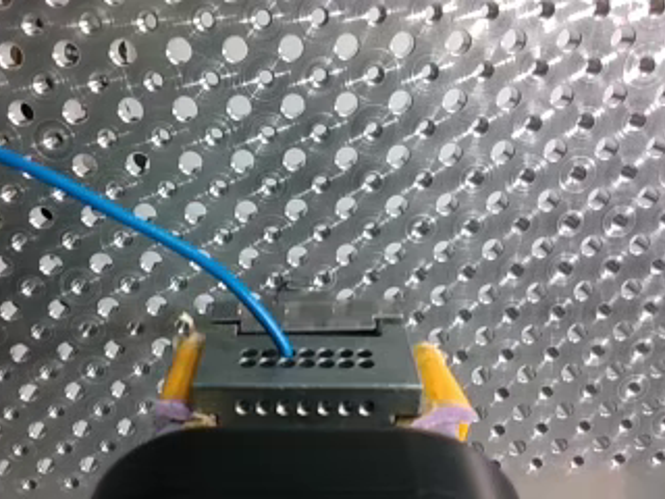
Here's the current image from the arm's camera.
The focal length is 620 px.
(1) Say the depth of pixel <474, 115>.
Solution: 24.1 cm.
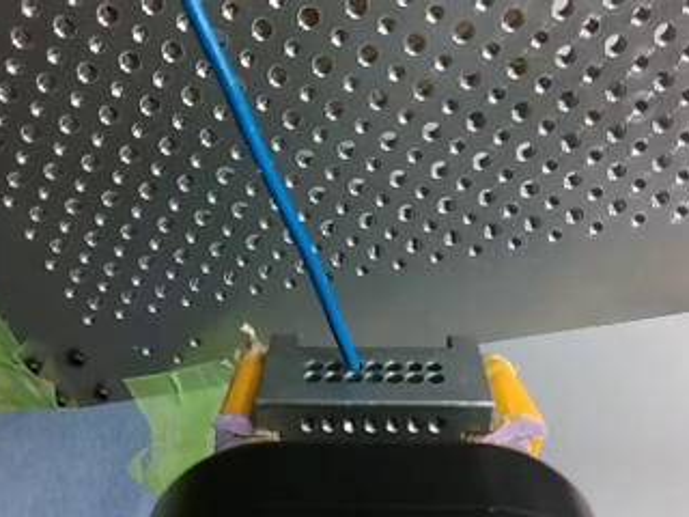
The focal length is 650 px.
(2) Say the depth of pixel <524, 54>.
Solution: 27.3 cm.
